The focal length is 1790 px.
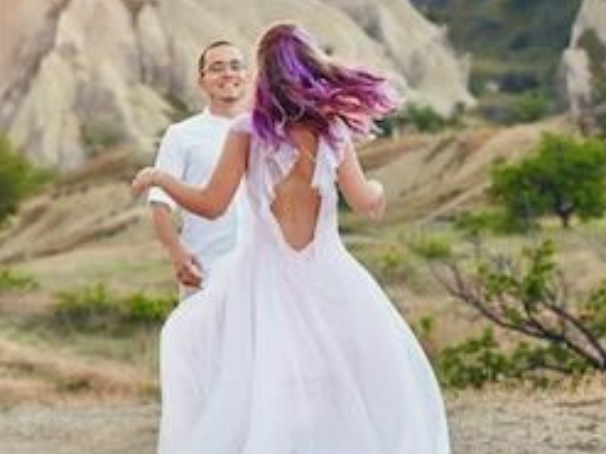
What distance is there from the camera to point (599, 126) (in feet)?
201

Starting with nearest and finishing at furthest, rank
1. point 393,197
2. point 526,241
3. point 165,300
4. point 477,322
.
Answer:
1. point 477,322
2. point 165,300
3. point 526,241
4. point 393,197

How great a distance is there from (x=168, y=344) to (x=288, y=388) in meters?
0.61

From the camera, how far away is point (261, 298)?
728cm

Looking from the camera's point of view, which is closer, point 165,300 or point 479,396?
point 479,396

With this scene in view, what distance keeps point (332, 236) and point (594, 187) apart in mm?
33837

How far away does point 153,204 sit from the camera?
26.2 ft

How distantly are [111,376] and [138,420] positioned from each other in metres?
7.96

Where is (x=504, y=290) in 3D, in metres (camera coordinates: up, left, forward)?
(-0.53, -1.69, 15.03)

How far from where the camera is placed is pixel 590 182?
133ft

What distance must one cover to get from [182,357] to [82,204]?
6050 centimetres

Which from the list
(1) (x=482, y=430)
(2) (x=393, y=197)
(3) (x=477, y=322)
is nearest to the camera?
(1) (x=482, y=430)

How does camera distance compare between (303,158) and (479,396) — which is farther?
(479,396)

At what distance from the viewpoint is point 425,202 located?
195 feet

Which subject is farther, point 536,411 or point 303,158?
point 536,411

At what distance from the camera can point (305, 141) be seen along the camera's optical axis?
7019mm

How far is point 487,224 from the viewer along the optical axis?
3871 centimetres

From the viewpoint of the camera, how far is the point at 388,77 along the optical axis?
7.05 metres

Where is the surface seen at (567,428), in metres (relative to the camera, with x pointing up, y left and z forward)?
(-1.10, -1.45, 9.86)

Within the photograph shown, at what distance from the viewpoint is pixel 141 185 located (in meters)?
7.39

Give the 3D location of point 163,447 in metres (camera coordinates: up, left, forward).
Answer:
(-0.91, 0.58, 7.47)

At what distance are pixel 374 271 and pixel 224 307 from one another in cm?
2146

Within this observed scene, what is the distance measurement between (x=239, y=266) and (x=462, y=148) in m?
57.6
